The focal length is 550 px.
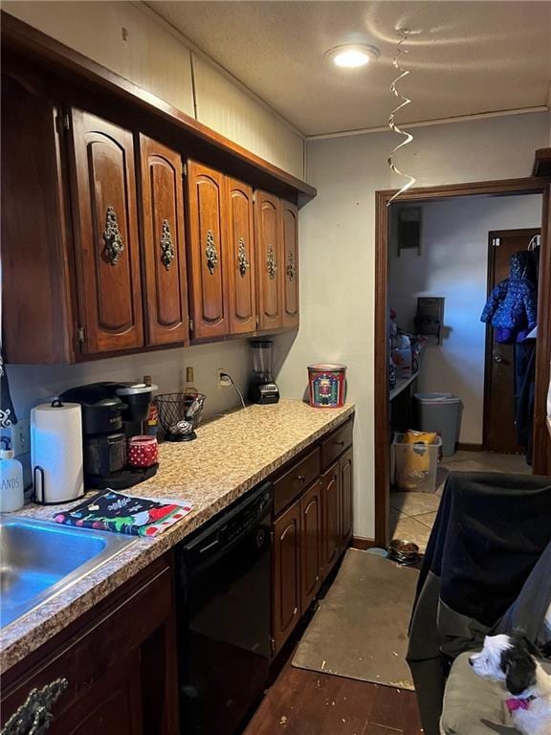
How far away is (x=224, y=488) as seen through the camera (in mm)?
1783

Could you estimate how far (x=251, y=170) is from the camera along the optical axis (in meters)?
2.62

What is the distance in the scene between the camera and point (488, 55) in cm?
215

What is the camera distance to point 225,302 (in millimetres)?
2400

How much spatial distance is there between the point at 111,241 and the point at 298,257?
5.70ft

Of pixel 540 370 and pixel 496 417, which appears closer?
pixel 540 370

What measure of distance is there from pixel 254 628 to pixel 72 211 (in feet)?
5.01

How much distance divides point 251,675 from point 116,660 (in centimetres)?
85

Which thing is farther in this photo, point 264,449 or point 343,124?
point 343,124

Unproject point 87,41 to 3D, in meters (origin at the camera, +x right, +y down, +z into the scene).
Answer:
(-0.52, -0.91, 1.54)

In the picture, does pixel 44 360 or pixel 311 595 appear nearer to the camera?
pixel 44 360

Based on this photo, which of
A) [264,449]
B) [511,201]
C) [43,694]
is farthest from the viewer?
[511,201]

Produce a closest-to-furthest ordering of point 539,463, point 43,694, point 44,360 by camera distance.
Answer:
point 43,694
point 44,360
point 539,463

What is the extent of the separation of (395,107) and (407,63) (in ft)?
1.68

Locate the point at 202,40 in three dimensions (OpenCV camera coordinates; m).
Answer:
(-0.26, -1.18, 2.00)

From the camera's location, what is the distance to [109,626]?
1260mm

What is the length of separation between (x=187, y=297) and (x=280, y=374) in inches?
53.8

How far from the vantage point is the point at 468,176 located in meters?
2.92

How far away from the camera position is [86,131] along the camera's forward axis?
62.7 inches

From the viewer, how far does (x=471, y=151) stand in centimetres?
290

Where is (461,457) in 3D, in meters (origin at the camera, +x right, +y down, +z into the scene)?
(1.74, 0.84, 5.16)

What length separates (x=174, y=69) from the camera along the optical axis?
1.96 metres

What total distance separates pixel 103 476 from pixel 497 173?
7.99 ft
